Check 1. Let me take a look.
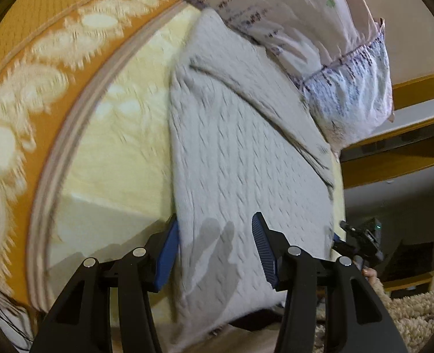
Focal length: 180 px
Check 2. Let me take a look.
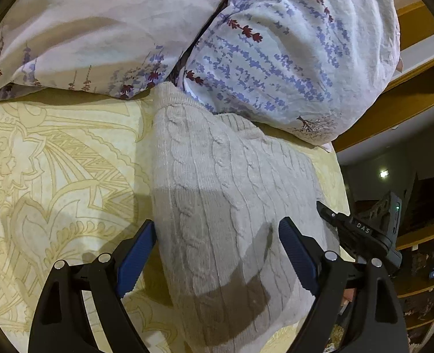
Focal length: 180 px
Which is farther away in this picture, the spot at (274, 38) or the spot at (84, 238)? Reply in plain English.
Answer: My answer is the spot at (274, 38).
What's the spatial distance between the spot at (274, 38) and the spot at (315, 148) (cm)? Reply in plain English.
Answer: They're about 31.9 cm apart.
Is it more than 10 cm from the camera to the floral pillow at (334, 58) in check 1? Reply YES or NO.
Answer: YES
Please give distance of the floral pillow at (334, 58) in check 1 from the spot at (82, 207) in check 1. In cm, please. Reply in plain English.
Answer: Close to 54.2 cm.
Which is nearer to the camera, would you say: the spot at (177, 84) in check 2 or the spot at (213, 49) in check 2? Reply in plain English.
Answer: The spot at (213, 49) in check 2 is closer.
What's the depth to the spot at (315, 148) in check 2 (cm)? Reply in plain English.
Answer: Roughly 37.1 cm from the viewpoint.
